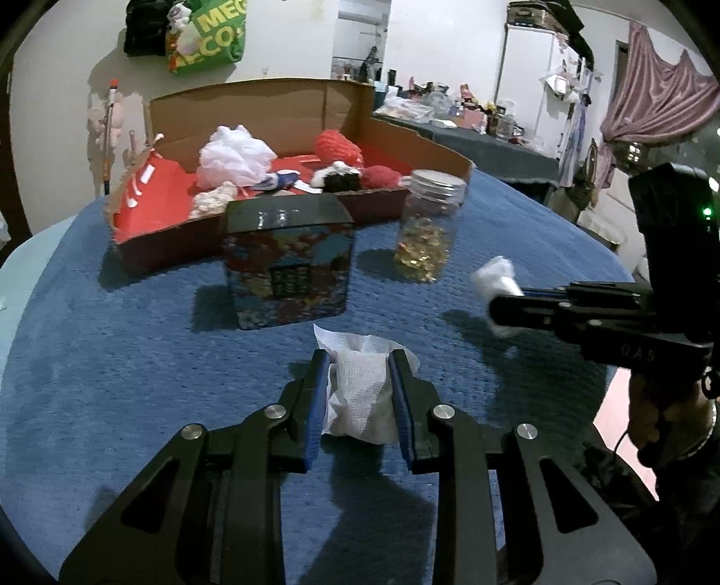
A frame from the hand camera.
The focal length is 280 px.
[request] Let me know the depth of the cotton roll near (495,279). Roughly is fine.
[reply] 15 cm
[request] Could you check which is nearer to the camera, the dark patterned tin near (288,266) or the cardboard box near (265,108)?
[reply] the dark patterned tin
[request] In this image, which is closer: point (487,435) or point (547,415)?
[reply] point (487,435)
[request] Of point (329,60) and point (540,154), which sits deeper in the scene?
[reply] point (540,154)
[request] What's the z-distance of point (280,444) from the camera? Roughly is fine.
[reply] 7 cm
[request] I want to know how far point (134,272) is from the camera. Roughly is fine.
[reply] 17 cm
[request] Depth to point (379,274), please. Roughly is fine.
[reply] 21 cm
